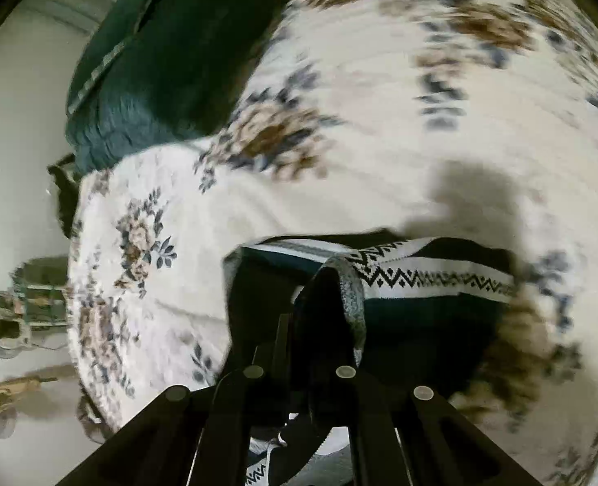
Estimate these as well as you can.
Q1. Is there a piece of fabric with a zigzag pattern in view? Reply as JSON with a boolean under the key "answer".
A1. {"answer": true}

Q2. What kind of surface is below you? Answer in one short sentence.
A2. It looks like a bed with a pale, flower-patterned cover.

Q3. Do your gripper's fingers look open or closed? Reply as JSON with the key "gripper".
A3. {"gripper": "closed"}

Q4. depth of the spot at [165, 62]
A4. 206 millimetres from the camera.

